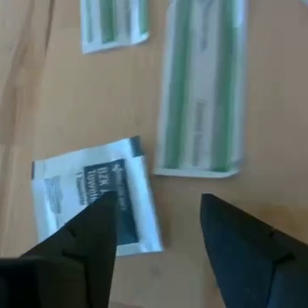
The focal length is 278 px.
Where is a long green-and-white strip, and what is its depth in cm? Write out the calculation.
Pixel: (202, 95)
Edges: (163, 85), (243, 89)
Size in pixels = √((243 − 163)² + (89 − 85)²) = 80 px
Real size ≈ 3.5 cm
Distance from the camera = focal length × real size / size in pixels = 278 × 3.5 / 80 = 12.2 cm
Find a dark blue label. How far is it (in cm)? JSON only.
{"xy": [125, 221], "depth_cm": 12.0}
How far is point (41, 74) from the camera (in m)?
0.143
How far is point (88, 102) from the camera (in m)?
0.134
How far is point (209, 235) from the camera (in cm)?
9.6
